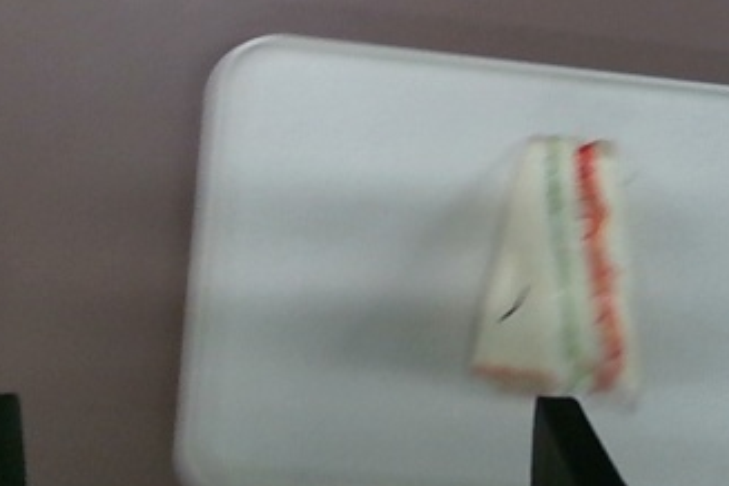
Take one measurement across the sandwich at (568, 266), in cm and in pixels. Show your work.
Physical span ≈ 8.0 cm
Edge pixels: (489, 266), (627, 266)
Apparent span = 627 - 489 = 138 px
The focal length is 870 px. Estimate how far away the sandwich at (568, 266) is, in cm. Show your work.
Depth = focal length * physical span / apparent span = 870 * 8.0 / 138 = 50.4 cm
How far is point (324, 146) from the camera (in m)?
0.480
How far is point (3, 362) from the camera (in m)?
0.481
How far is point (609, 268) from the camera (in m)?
0.492
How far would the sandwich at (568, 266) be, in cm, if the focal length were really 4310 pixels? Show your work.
Depth = focal length * physical span / apparent span = 4310 * 8.0 / 138 = 249.9 cm
